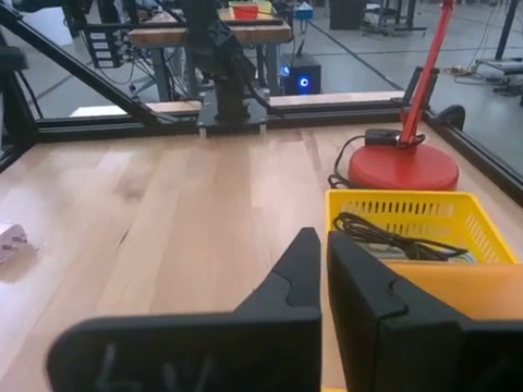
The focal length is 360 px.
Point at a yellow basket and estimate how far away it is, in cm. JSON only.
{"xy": [442, 217], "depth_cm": 37.5}
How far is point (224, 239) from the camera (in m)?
0.39
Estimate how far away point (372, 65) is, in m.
3.91
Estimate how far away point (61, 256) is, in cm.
37.1
